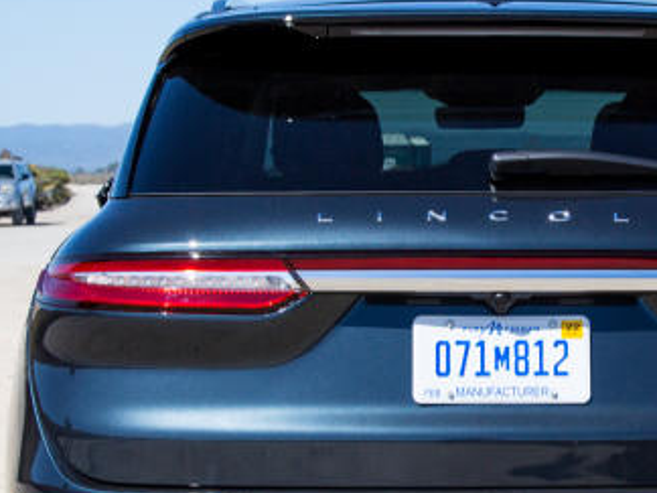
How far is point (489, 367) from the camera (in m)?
3.285
